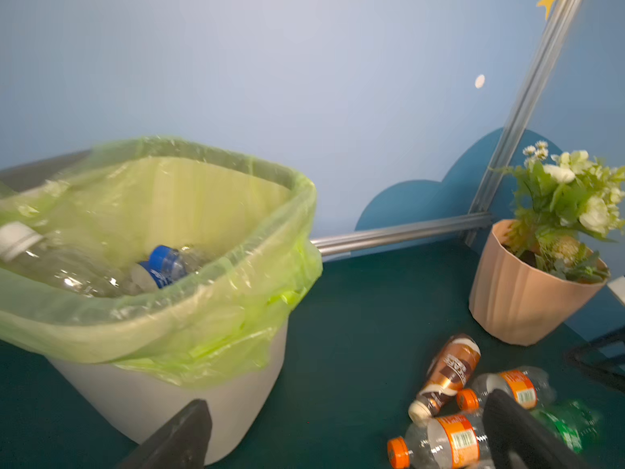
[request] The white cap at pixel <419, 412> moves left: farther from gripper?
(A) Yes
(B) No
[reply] B
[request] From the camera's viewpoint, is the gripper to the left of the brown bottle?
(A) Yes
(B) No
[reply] A
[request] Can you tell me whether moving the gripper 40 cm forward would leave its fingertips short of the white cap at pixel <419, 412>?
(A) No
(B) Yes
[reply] A
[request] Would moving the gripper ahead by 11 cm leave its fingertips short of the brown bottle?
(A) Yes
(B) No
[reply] A
